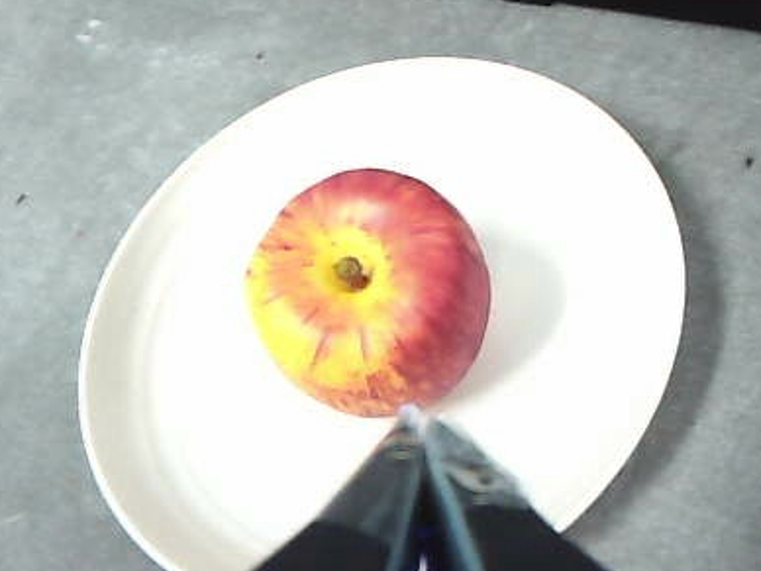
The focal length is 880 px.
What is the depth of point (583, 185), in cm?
29.8
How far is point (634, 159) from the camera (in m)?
0.286
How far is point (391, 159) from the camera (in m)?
0.335
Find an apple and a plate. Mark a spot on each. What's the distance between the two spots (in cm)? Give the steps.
Apple: pixel (367, 291), depth ~ 24.1 cm
Plate: pixel (216, 458), depth ~ 28.8 cm
Offset in the image plane ~ 7.6 cm
Depth offset = 28.8 - 24.1 = 4.7 cm
Straight-line distance = sqrt(offset in the image plane**2 + depth offset**2) = sqrt(7.6**2 + 4.7**2) = 8.9 cm
